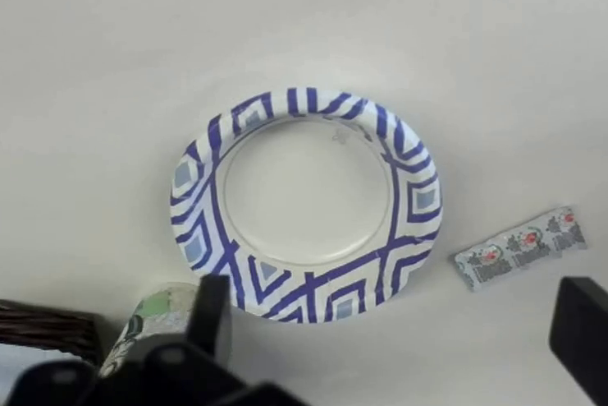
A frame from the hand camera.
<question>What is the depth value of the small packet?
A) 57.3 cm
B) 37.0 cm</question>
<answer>B)</answer>
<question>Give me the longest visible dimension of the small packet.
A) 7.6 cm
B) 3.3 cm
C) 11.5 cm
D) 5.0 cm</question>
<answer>A)</answer>
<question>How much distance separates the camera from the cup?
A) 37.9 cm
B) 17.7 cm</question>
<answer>A)</answer>
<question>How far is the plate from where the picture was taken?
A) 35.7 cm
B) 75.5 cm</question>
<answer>A)</answer>
